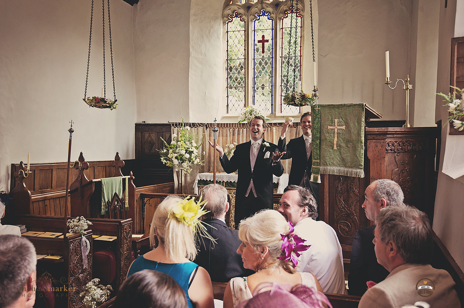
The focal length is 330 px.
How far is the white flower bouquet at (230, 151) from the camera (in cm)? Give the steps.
Endpoints: (236, 142), (229, 159)
True size ≈ 39.7 cm
Size in the image = sqrt((236 - 229)^2 + (159 - 142)^2) = 18 px
Depth = focal length * true size / size in the image = 330 * 39.7 / 18 = 727.8 cm
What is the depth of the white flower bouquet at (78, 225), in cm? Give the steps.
Endpoints: (66, 224), (92, 224)
True size ≈ 25.2 cm
Size in the image = 92 - 66 = 26 px
Depth = focal length * true size / size in the image = 330 * 25.2 / 26 = 319.8 cm
